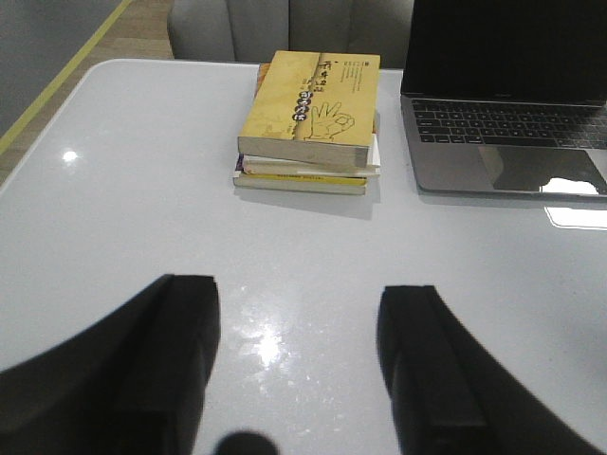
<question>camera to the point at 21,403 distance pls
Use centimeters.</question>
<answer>6.1</answer>
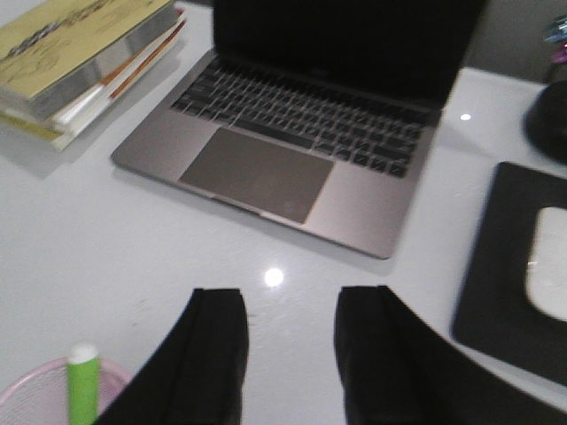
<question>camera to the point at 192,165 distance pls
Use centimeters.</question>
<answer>44.9</answer>
